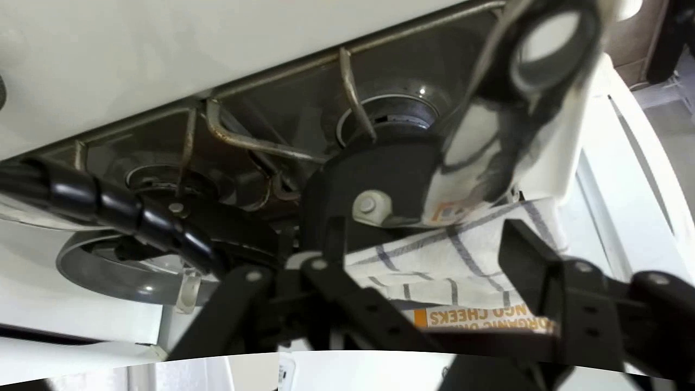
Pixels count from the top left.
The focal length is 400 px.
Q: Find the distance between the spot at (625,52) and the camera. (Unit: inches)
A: 55.3 in
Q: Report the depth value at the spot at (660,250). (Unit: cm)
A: 43.4 cm
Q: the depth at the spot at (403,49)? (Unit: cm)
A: 25.8 cm
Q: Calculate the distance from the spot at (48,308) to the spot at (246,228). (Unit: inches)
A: 10.7 in
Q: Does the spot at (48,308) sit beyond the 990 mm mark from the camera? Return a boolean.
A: False
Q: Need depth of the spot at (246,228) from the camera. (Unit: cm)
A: 32.7 cm
